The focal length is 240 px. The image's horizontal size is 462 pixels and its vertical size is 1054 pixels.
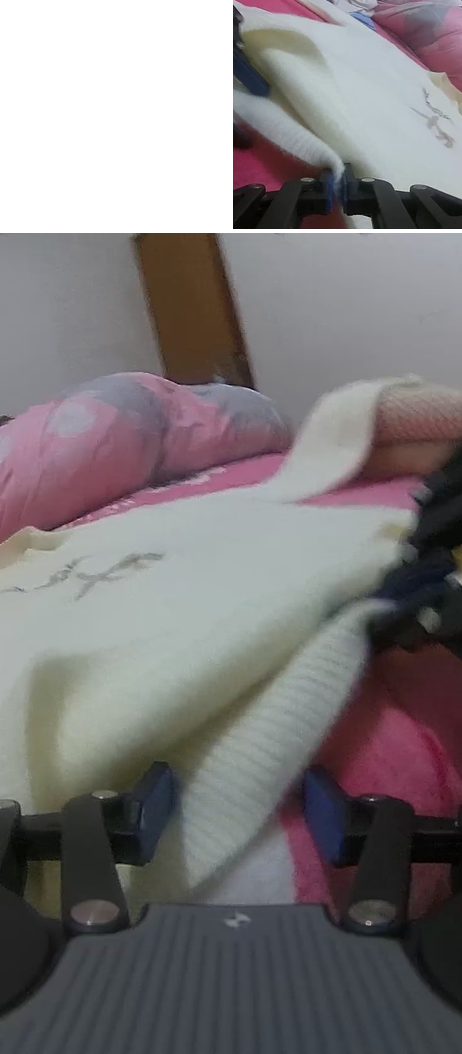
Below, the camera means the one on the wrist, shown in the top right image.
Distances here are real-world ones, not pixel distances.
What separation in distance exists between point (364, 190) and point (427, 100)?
38.9 cm

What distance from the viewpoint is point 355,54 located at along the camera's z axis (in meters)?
0.386

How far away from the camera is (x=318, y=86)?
0.182 metres

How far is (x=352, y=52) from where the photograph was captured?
38.3 cm

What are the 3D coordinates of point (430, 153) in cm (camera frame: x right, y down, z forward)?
(10.8, 5.0, 29.6)

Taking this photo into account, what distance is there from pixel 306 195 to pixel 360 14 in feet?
2.315

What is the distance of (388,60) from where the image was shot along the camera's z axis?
48.4 centimetres

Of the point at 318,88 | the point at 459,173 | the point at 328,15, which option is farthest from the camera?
the point at 328,15

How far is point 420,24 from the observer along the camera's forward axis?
0.709m

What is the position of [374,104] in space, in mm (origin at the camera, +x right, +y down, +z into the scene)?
(34, -13, 297)

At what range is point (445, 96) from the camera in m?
0.572

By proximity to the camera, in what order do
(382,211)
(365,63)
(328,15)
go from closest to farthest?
1. (382,211)
2. (365,63)
3. (328,15)

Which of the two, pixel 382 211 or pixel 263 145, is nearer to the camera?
pixel 382 211

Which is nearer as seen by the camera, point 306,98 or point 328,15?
point 306,98

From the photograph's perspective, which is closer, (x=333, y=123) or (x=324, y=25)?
(x=333, y=123)

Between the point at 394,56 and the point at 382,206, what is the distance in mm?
490

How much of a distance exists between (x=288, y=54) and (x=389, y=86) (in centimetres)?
22.1

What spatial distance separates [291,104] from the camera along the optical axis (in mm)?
173

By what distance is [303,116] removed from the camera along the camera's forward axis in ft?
0.546

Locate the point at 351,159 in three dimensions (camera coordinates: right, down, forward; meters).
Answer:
(0.003, 0.028, 0.152)

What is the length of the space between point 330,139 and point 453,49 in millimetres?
652

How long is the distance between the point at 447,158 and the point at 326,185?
0.865ft

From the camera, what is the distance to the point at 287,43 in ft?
0.644
